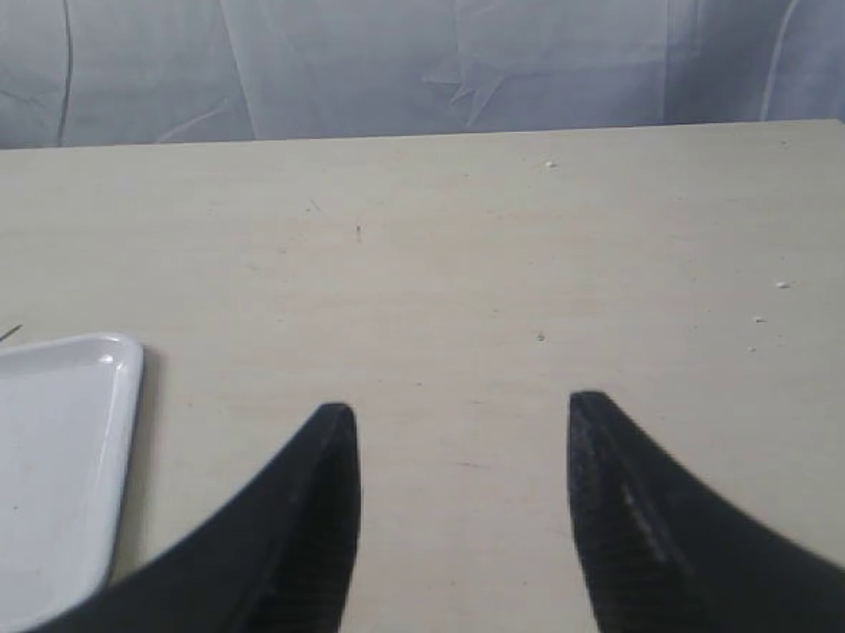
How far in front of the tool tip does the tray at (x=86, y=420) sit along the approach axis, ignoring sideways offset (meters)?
0.22 m.
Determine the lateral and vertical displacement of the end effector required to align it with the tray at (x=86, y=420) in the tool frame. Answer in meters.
Left: 0.19 m, down: 0.14 m.
